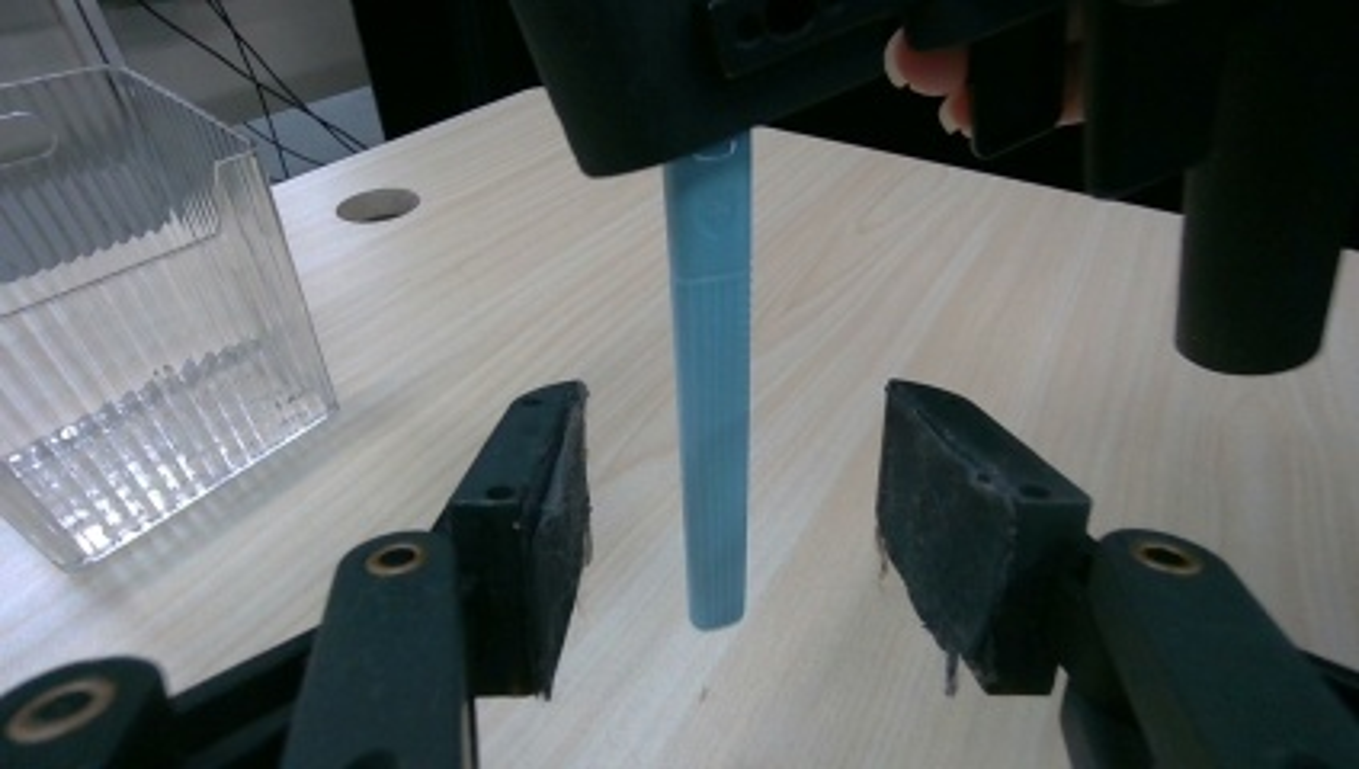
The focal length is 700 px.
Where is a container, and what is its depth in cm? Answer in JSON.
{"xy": [161, 366], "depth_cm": 21.0}
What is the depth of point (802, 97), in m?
0.086
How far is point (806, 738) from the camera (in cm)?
17.8
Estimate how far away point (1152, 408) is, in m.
0.279
